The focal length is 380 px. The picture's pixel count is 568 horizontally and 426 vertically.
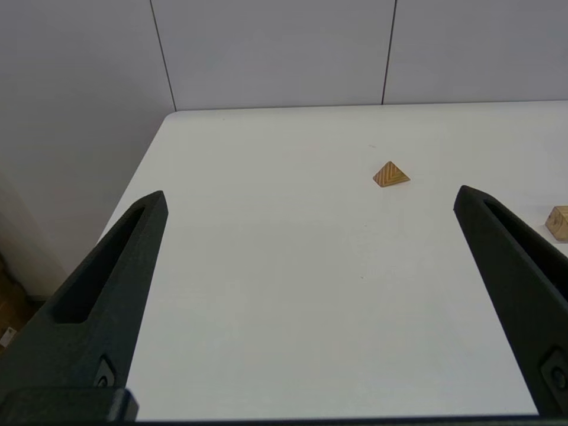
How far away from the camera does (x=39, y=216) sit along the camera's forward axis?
939 mm

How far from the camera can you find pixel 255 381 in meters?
0.326

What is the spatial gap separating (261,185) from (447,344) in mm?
311

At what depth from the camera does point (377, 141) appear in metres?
0.624

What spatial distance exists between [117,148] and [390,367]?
70.5cm

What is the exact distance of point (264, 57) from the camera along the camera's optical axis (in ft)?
2.230

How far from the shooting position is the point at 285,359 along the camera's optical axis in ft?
1.117

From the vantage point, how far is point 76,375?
6.3 cm

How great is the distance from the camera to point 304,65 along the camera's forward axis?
0.687 metres

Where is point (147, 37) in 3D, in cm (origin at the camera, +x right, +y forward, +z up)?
(-23.6, 66.3, 30.3)

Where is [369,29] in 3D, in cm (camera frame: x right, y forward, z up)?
(14.5, 64.5, 31.0)

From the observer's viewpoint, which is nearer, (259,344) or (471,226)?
(471,226)

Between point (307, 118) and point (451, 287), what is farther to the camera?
point (307, 118)

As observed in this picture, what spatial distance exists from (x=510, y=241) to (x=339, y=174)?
46.8 cm

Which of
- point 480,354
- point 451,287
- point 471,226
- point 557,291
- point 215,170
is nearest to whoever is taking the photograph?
point 557,291

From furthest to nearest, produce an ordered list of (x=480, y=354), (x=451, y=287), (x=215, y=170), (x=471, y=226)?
(x=215, y=170), (x=451, y=287), (x=480, y=354), (x=471, y=226)

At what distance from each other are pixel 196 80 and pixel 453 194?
0.491 meters

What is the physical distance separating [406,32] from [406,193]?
0.311 metres

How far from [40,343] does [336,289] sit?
35.0 cm

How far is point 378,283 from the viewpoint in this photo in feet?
1.319

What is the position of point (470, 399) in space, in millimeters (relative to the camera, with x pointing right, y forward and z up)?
(153, 307, -153)

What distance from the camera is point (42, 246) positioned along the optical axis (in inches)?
41.94

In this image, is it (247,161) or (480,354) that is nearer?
(480,354)
